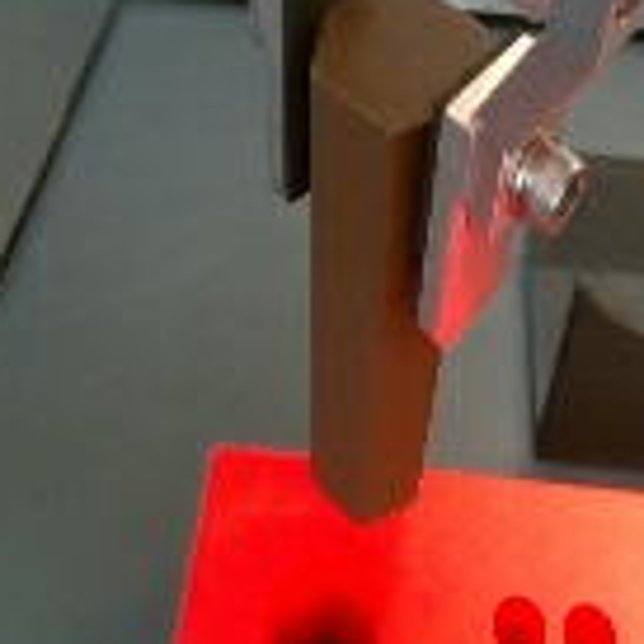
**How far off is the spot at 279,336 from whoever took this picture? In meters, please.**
0.331 m

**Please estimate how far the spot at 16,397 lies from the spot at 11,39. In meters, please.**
0.142 m

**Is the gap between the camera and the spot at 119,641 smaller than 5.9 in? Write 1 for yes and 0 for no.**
0

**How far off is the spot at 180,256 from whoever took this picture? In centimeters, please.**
35.8 cm

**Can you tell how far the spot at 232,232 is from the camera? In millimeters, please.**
365 mm

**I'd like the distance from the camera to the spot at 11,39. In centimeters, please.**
37.1 cm

